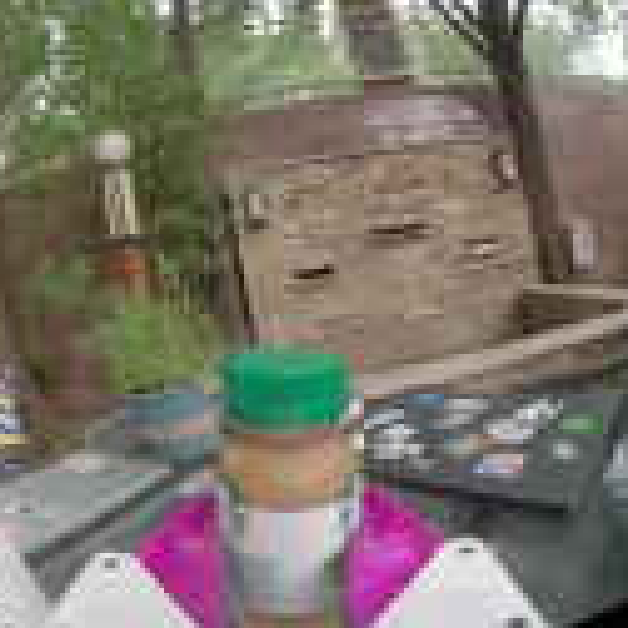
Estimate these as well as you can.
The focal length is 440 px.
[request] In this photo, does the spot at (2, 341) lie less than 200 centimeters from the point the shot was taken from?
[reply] No.
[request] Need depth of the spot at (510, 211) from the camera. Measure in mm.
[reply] Around 3465 millimeters.
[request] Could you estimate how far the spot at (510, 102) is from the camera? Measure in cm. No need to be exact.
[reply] Around 333 centimeters.
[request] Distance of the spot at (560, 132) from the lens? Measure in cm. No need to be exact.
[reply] Around 340 centimeters.
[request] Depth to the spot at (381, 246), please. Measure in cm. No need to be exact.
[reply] Around 333 centimeters.
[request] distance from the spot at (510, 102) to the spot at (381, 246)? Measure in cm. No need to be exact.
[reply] Around 190 centimeters.
